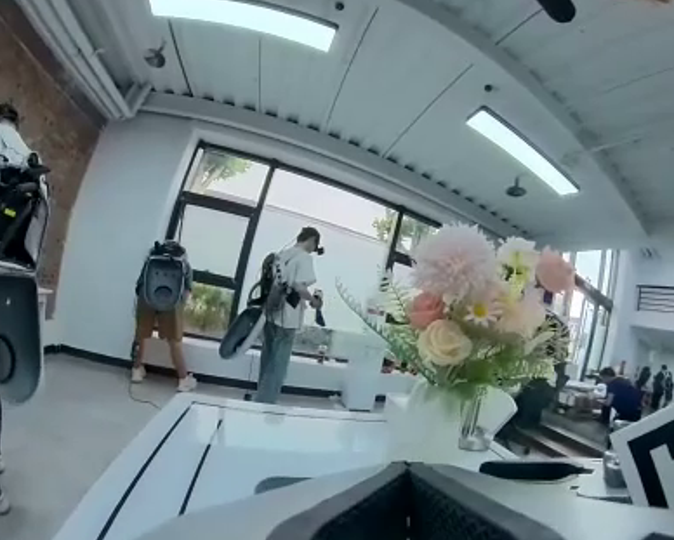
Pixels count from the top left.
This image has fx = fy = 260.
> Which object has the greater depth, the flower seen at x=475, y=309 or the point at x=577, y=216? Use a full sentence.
Of the flower seen at x=475, y=309 and the point at x=577, y=216, the more remote from the camera is the point at x=577, y=216.
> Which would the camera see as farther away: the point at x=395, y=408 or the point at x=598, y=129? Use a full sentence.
As for the point at x=395, y=408 and the point at x=598, y=129, the farther away is the point at x=598, y=129.
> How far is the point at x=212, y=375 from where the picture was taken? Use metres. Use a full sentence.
The z-distance from the camera to the point at x=212, y=375 is 2.62 m.
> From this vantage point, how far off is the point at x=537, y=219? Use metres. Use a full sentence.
The camera sees the point at x=537, y=219 at a depth of 2.98 m.
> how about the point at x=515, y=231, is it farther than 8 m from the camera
no
